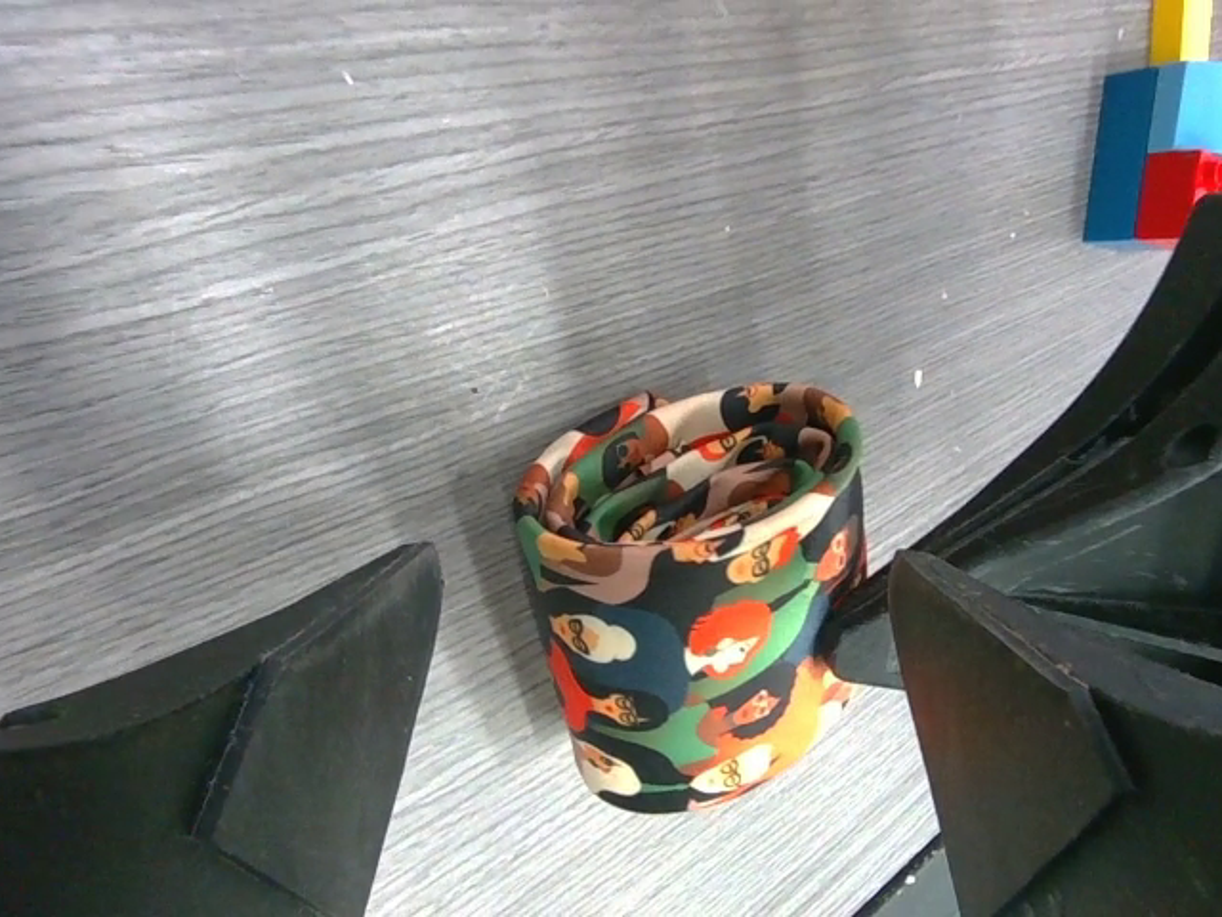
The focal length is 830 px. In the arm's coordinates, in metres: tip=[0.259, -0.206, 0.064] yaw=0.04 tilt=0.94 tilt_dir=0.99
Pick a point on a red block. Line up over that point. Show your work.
Red block: at (1184, 172)
Spot straight below the gripper: (658, 561)
Offset right in the picture ≈ 0.252 m
Offset up in the picture ≈ 0.099 m
Picture right, in the arm's axes = (cos(yaw), sin(yaw)) = (cos(0.04), sin(0.04)) = (0.999, 0.040)
Picture up, in the arm's axes = (-sin(yaw), cos(yaw)) = (-0.040, 0.999)
Move = offset right × picture right + offset up × picture up = 0.252 × (0.999, 0.040) + 0.099 × (-0.040, 0.999) = (0.248, 0.109) m
Target = tip + move = (0.259, -0.206) + (0.248, 0.109) = (0.507, -0.097) m
Length of the move = √(0.248² + 0.109²) = 0.271 m
Lined up already (within 0.02 m)? 0.271 ≥ 0.02, so no
